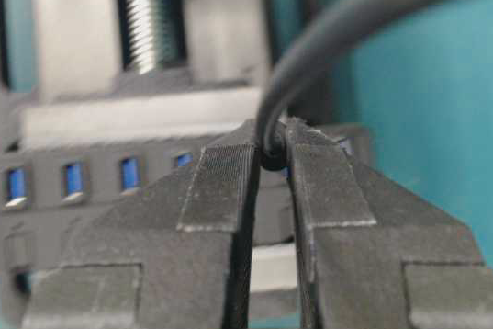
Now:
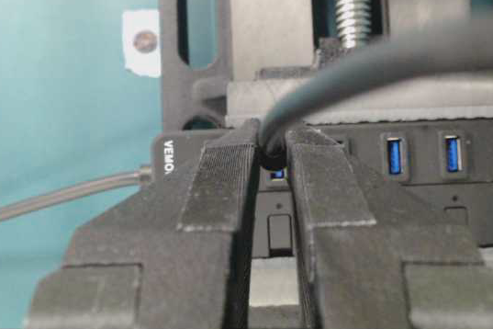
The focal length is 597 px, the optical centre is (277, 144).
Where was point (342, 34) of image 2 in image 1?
[138, 60]
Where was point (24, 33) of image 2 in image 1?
out of view
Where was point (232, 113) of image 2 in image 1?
[34, 135]
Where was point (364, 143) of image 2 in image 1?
[155, 158]
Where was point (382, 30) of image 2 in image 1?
[189, 53]
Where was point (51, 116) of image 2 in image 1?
out of view
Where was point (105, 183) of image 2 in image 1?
out of view
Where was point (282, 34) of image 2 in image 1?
[90, 60]
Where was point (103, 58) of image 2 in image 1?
out of view
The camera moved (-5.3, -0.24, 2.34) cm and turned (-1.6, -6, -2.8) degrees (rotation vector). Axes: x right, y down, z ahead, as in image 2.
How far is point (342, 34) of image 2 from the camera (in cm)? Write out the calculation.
Match in image 1: (138, 60)
Lens distortion: small
Corrected for the turn = (138, 60) rotated by (1.6, 6, 2.8) degrees = (207, 40)
Disparity in x = 207 − 342 = -135 px
Pixels from centre = 207 − 277 = -70 px
Depth = (focal length × move right − pixels from centre × move ahead) / disparity = (597 × (-5.3) − (-70) × 2.34) / (-135) = (-3164.1 − (-163.8)) / (-135) = -3000.3 / (-135) = 22.2 cm
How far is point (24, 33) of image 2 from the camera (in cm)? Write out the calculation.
Match in image 1: out of view, so can't triangulate
Depth ≈ 26.7 cm
